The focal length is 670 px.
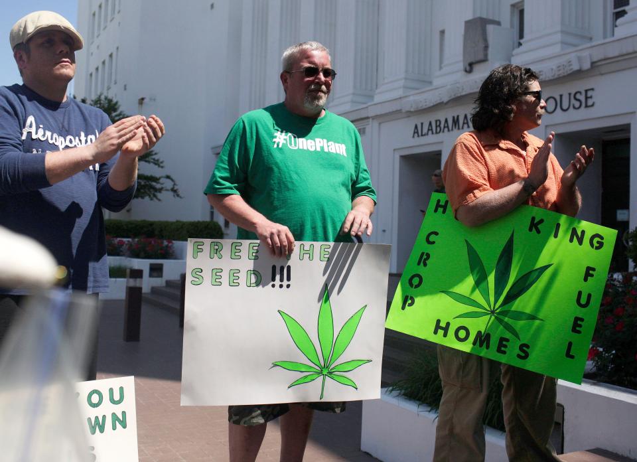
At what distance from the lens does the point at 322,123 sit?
2.92 m

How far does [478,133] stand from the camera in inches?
117

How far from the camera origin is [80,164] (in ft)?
7.48

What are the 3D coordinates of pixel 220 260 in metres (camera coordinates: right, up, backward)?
(-0.38, -0.11, -2.58)

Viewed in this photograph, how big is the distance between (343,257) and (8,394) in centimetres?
131

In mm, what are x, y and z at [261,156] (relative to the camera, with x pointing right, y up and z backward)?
(-236, 310, -2770)

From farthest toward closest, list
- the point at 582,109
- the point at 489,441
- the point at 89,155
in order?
the point at 582,109
the point at 489,441
the point at 89,155

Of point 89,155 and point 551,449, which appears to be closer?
point 89,155

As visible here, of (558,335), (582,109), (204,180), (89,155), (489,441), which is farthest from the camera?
(204,180)

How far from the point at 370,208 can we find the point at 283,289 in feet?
1.85

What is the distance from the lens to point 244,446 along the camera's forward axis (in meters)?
2.74

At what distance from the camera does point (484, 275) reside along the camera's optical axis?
2811 millimetres

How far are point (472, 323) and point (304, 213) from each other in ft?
2.74

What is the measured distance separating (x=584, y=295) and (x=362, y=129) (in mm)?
14417

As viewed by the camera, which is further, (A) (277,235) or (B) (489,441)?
(B) (489,441)

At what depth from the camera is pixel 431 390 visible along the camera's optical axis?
4.63 metres

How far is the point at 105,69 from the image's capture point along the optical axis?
121 ft

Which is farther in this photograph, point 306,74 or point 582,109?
point 582,109

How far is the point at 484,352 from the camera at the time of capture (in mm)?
2730

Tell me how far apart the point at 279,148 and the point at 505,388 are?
1464mm

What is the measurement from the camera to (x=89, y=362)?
252cm

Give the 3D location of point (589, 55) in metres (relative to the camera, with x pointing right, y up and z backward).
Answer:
(4.34, 2.81, -10.68)

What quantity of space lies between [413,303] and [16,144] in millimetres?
1678
